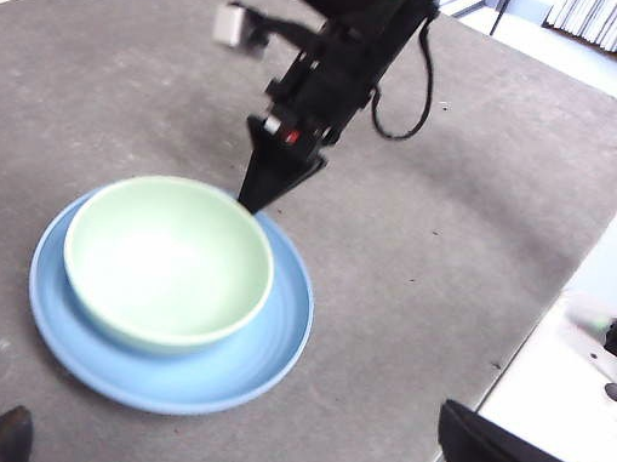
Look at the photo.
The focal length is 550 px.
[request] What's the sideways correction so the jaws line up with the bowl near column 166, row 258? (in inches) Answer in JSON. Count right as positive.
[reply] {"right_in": -2.3}
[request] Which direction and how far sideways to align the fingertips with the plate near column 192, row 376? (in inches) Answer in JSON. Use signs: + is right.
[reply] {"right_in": -1.4}
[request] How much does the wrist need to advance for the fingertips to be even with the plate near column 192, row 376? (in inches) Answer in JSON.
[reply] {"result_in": 9.6}
